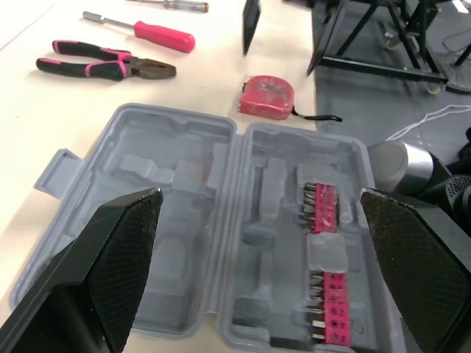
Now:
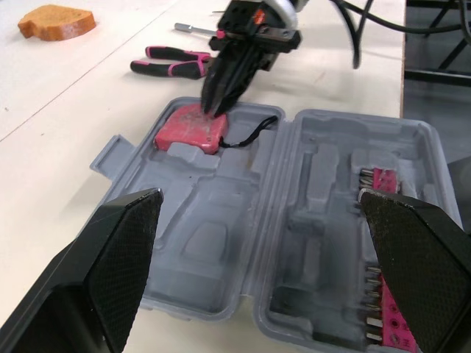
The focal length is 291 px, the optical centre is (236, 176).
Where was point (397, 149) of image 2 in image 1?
[333, 162]
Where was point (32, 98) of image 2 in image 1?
out of view
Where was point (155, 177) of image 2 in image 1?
[109, 193]
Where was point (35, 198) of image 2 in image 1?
out of view
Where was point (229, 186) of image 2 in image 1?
[186, 201]
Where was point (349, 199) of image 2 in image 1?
[295, 211]
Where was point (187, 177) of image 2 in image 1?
hidden
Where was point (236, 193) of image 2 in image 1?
[193, 208]
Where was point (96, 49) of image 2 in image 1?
out of view
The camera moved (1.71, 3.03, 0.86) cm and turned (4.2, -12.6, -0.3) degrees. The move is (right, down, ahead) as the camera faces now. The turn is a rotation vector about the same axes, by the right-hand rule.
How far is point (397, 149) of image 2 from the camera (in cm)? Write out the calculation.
In image 1: (333, 162)
Lens distortion: small
With the camera's turn undone = (333, 162) rotated by (-4.2, 12.6, 0.3) degrees = (411, 184)
Disparity in y = 184 - 149 = 35 px
Pixels from centre = 184 - 176 = 8 px
Depth = (focal length · move down - pixels from centre · move ahead) / disparity = (291 · 3.03 - 8 · 0.86) / 35 = (881.73 - 6.88) / 35 = 874.85 / 35 = 25.0 cm
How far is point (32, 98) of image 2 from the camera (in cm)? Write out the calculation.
In image 1: out of view, so can't triangulate
Depth ≈ 36.5 cm
